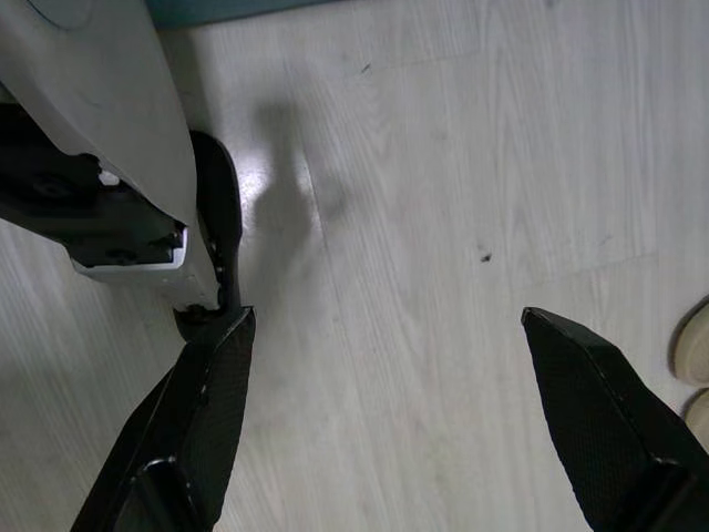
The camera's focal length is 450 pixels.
### Depth of pixel (479, 493) from the viewer (centimeters)? Round it.
59 cm or so.

### Is the separation between pixel (465, 447) and the camera under 100 cm?
Yes.

### Could you estimate how far pixel (459, 245) is from the camera (centimeters)? Round it.
Somewhere near 52 cm.

### distance from camera to pixel (263, 421) (centimeters)? Round it.
Roughly 51 cm from the viewpoint.

### From the camera, how far is pixel (133, 305) (centimeters)? Round it.
It's about 46 cm away.

